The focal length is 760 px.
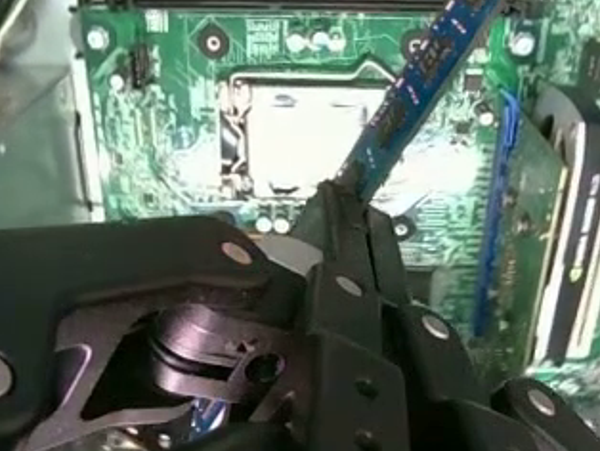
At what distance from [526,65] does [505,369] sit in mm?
113

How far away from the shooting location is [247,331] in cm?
11.1

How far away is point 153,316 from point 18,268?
26 millimetres

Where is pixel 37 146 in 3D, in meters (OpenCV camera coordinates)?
(-0.092, -0.028, 0.268)

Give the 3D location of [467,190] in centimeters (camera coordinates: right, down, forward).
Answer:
(6.8, -1.4, 31.1)

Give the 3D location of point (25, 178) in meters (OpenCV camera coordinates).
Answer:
(-0.093, -0.016, 0.258)

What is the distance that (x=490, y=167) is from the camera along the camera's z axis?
30.6 centimetres

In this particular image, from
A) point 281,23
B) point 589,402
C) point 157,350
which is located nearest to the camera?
point 157,350

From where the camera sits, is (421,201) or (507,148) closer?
(507,148)

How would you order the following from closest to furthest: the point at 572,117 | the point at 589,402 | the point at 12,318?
the point at 12,318, the point at 572,117, the point at 589,402

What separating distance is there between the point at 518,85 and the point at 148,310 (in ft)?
0.742

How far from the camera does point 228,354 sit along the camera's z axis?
0.111 m

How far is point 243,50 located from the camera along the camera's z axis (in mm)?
289

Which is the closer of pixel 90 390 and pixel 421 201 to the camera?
pixel 90 390

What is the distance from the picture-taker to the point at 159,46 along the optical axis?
11.41 inches

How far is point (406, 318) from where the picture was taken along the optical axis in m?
0.126

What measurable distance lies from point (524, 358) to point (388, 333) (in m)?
0.150

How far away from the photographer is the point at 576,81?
0.289 meters

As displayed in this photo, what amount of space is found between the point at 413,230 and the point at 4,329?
0.832 ft

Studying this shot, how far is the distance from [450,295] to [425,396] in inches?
9.04

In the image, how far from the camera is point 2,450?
68 mm

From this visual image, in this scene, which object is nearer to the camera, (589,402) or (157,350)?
(157,350)

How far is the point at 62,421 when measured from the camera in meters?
0.093
